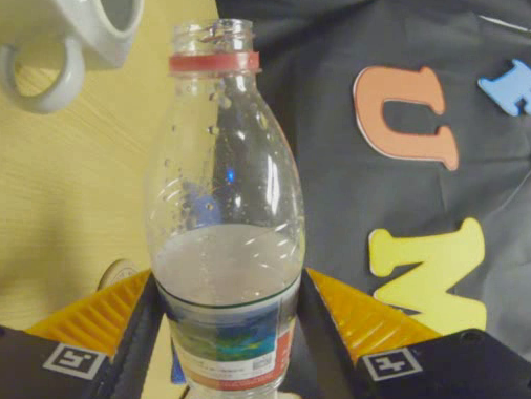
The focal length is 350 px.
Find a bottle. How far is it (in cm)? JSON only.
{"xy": [220, 188], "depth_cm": 10.3}
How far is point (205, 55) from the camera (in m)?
0.10
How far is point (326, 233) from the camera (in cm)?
68.0
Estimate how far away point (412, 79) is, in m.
0.75
